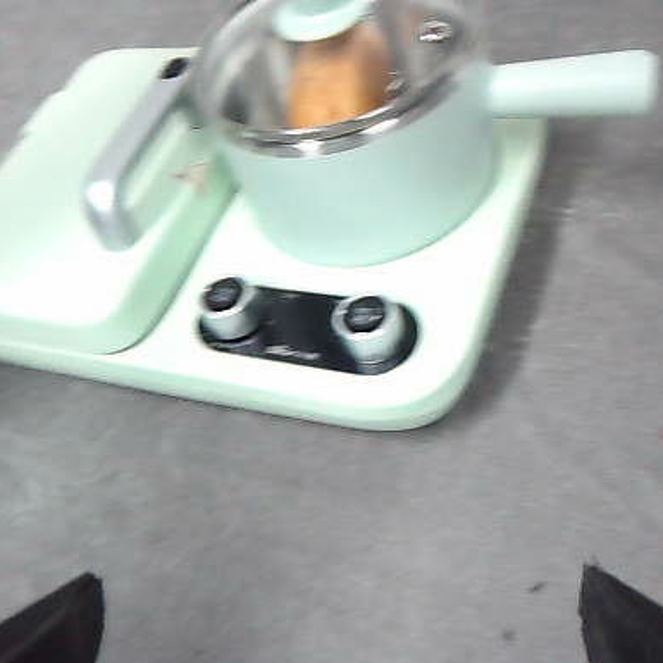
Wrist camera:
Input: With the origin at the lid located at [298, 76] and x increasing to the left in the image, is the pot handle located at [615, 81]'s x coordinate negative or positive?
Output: negative
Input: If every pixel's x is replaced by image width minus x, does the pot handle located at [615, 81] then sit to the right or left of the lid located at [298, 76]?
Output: left
